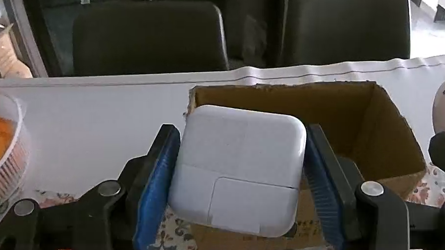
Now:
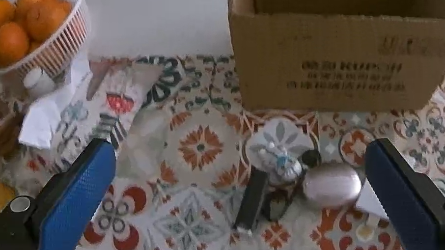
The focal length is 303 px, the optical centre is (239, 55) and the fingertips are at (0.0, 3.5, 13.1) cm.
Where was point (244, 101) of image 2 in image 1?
[199, 249]
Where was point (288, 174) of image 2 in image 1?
out of view
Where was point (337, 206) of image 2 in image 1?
out of view
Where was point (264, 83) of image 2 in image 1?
[219, 235]
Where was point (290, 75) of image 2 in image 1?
[246, 231]
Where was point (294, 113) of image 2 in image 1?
out of view
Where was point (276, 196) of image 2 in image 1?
out of view
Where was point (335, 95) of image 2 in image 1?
[291, 240]
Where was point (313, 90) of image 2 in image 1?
[269, 239]
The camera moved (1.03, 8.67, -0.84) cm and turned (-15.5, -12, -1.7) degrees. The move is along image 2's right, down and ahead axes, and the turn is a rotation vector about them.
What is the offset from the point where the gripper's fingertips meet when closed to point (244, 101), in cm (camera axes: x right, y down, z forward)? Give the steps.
Match in image 1: (199, 249)
Lens distortion: too large to triangulate
Estimated depth ≈ 35.7 cm
Right of the camera = (x - centre x) * depth / focal length = (244 - 239) * 35.7 / 303 = 0.6 cm
Down from the camera = (y - centre y) * depth / focal length = (101 - 55) * 35.7 / 303 = 5.4 cm
Offset = (right, down, depth) - fingertips = (0.6, 5.4, 35.7) - (0.0, 3.5, 13.1) = (0.6, 1.9, 22.6) cm
Would the fingertips close on that exact spot? no
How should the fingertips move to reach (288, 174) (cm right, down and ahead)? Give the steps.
Match in image 1: out of view, so can't triangulate
Estimated depth ≈ 29.0 cm
Right of the camera ≈ 5.0 cm
Down from the camera ≈ 12.2 cm
Offset = (right, down, depth) - fingertips = (5.0, 12.2, 29.0) - (0.0, 3.5, 13.1) = (5.0, 8.7, 15.9) cm
Would the fingertips close on that exact spot? no
